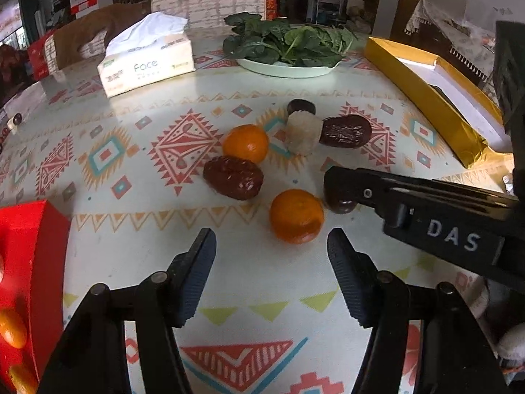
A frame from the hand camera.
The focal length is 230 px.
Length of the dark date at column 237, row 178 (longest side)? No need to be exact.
0.04 meters
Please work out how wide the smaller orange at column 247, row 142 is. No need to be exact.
0.03 meters
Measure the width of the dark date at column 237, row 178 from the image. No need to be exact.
0.03 meters
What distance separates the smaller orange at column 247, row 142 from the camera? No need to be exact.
0.16 meters
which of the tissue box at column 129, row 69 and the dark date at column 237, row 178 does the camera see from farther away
The tissue box
